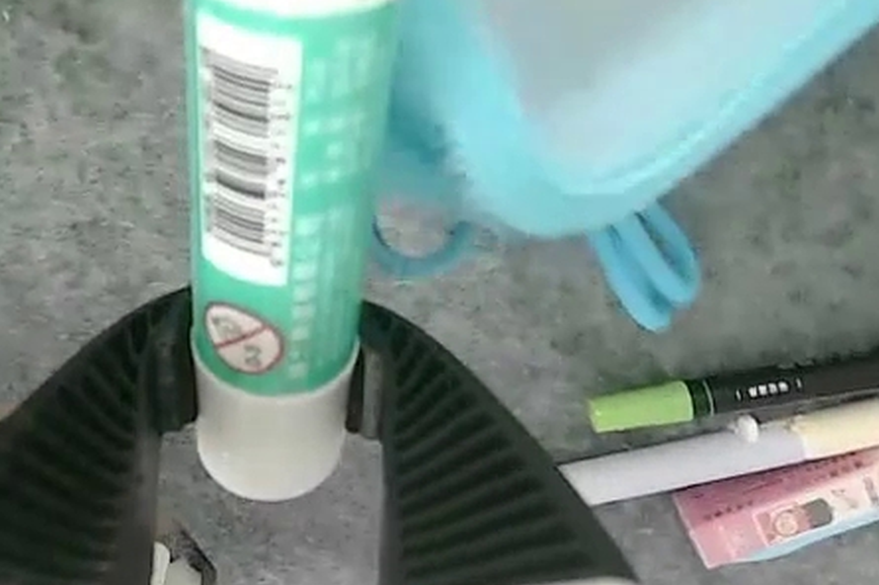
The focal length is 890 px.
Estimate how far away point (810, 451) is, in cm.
23.9
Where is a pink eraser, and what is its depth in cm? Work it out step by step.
Location: (735, 518)
Endpoints: (788, 467), (805, 532)
Size in pixels = √((805 − 788)² + (532 − 467)²) = 67 px
Real size ≈ 1.8 cm
Depth = focal length × real size ÷ size in pixels = 890 × 1.8 ÷ 67 = 23.9 cm
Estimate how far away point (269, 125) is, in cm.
9.0
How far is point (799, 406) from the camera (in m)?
0.242
